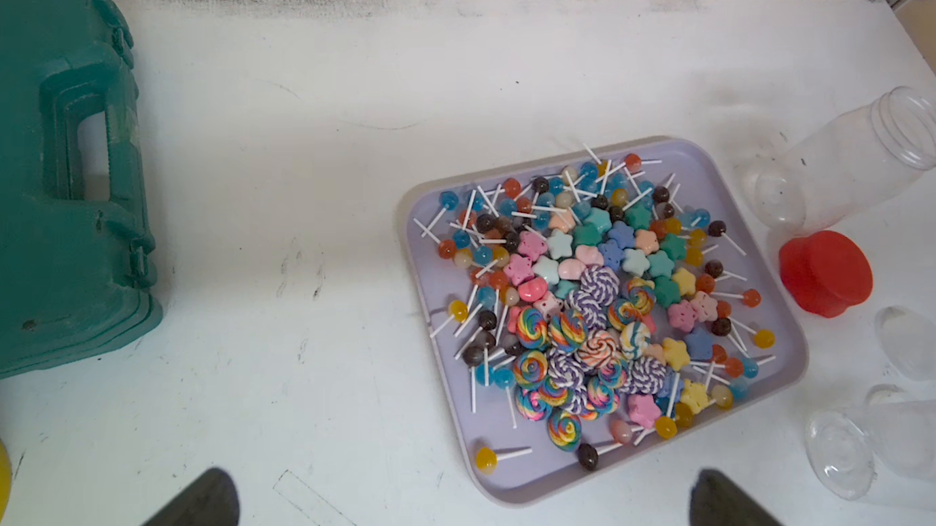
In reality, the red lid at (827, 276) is 7.3 centimeters wide.
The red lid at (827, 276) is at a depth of 39.7 centimeters.
